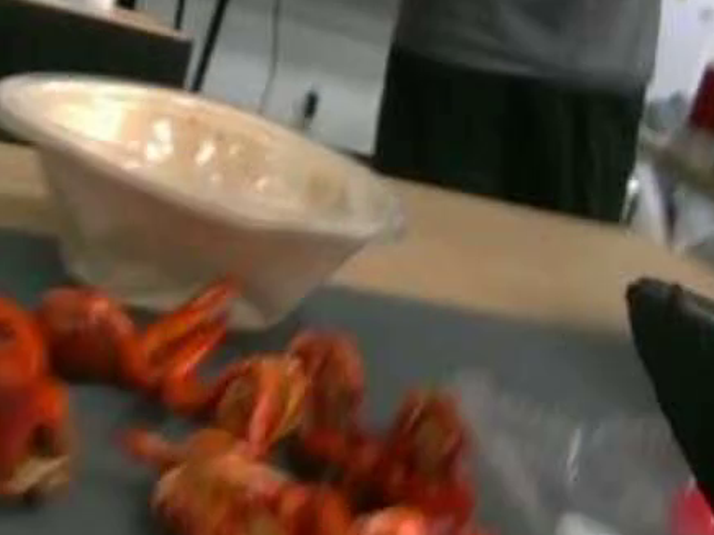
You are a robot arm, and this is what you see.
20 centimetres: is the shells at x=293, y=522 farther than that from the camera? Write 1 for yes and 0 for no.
1

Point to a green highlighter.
No green highlighter visible

